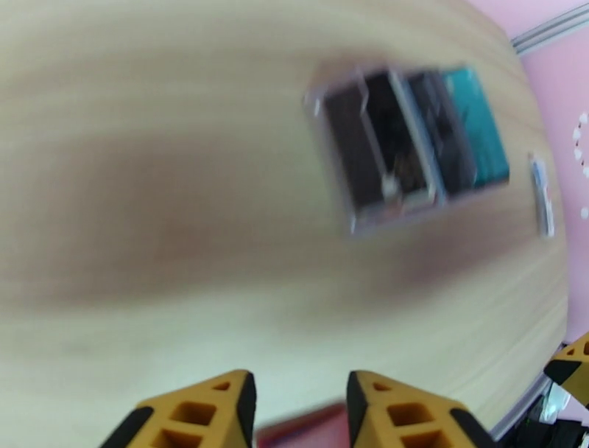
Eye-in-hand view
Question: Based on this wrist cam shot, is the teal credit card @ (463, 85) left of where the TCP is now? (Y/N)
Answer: N

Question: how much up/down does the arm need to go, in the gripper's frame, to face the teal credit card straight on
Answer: Looks like 9.5cm up.

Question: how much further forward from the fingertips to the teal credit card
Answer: 15.7cm along the approach axis.

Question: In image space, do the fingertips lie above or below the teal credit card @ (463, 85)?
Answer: The fingertips appear below the teal credit card @ (463, 85) in the image.

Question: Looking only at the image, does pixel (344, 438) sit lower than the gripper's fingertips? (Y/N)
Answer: Y.

